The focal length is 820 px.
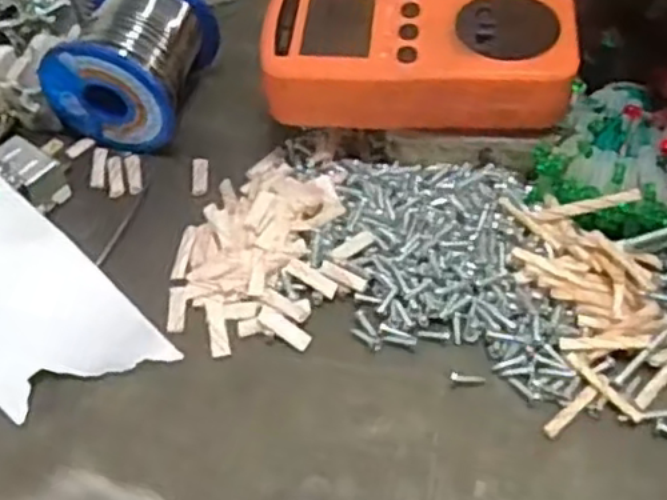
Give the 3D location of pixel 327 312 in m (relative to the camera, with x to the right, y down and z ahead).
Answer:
(-0.002, 0.026, 0.335)

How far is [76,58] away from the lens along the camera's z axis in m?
0.35

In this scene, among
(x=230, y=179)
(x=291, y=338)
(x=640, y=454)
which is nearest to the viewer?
(x=640, y=454)

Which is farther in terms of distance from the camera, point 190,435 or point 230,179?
point 230,179

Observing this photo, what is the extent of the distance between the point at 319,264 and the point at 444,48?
10.2cm

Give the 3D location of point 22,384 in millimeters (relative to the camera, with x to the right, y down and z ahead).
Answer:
(-120, 52, 318)

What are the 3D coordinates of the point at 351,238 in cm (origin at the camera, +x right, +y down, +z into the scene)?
(0.8, -0.5, 34.8)

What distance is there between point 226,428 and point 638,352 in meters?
0.16

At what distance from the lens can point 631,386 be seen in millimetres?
311

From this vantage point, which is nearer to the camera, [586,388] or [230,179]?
[586,388]

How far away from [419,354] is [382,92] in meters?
0.10

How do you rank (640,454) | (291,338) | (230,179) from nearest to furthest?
(640,454) < (291,338) < (230,179)

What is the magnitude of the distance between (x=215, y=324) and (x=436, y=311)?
0.294 feet

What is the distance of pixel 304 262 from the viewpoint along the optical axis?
343 mm

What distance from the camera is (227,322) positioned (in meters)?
0.34

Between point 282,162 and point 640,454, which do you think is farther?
point 282,162

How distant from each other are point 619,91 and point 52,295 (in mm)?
257

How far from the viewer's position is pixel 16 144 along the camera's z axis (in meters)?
0.36

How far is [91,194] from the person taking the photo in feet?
1.25

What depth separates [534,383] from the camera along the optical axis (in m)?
0.31

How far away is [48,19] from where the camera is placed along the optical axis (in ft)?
1.39

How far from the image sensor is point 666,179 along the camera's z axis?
329mm

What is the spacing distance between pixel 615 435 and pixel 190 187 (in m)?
0.21
